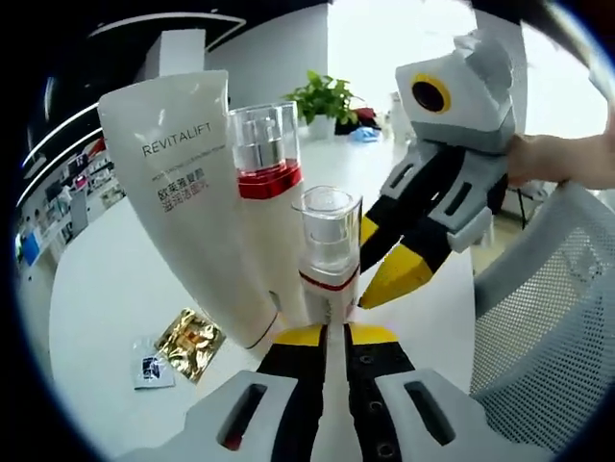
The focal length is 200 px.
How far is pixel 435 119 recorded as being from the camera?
0.102 m

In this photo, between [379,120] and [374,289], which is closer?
[374,289]

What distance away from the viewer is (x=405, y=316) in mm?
167

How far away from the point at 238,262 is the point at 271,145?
61 mm

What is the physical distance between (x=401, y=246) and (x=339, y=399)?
11.6 centimetres

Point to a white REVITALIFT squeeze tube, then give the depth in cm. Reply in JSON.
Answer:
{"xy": [187, 183], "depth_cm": 6.1}

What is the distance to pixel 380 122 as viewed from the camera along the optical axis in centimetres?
140.2

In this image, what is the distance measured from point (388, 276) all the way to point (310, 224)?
58 mm

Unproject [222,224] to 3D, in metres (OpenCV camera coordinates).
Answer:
(-0.046, -0.005, 0.080)

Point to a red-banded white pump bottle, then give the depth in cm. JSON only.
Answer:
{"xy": [267, 183], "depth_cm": 9.6}

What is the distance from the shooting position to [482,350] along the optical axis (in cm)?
12.9

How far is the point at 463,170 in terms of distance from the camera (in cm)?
10.3

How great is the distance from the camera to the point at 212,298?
0.275 ft

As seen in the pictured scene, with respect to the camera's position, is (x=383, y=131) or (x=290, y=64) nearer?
(x=383, y=131)

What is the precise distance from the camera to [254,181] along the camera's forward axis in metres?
0.095

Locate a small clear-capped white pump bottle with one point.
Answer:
(327, 255)

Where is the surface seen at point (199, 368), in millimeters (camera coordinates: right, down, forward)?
(-110, 113, 121)

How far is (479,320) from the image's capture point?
0.159 m

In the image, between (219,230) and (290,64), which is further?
(290,64)

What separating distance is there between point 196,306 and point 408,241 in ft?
0.689
